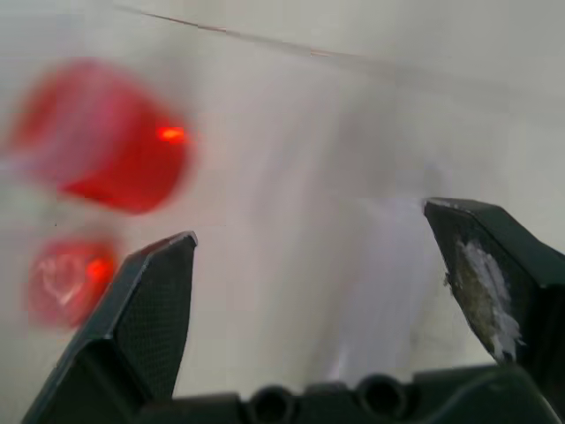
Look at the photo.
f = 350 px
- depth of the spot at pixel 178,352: 8.0 cm
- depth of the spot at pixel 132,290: 6.7 cm
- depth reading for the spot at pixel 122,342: 6.0 cm
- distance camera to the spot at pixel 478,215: 7.5 cm
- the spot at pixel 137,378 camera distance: 6.2 cm
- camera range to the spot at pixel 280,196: 18.4 cm
